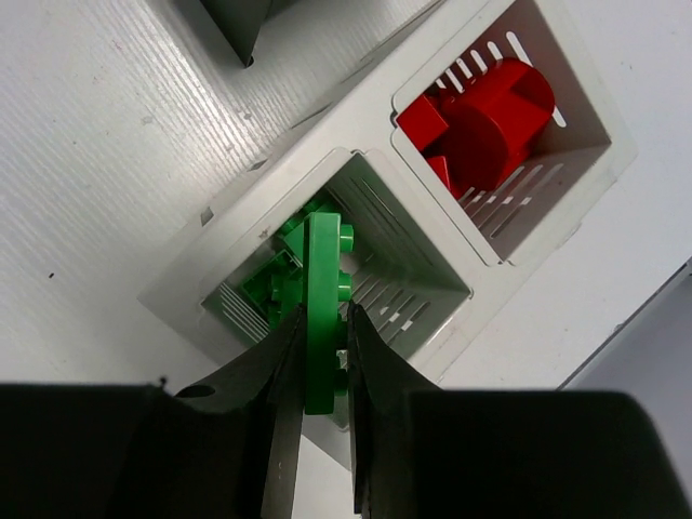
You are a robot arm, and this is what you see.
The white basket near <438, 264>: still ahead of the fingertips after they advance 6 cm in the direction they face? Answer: No
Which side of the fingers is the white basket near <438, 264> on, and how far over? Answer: For the white basket near <438, 264>: 4.4 cm to the right.
